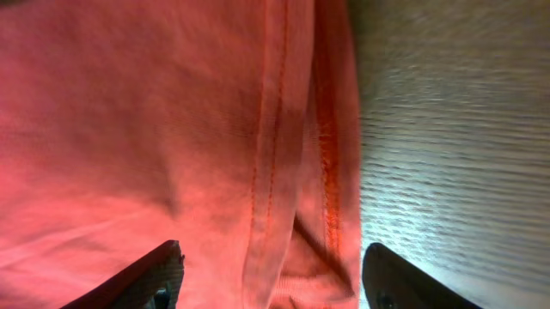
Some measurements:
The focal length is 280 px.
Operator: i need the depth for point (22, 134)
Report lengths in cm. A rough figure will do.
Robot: 12
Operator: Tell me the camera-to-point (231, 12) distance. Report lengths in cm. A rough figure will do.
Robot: 9
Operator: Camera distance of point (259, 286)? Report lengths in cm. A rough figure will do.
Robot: 13
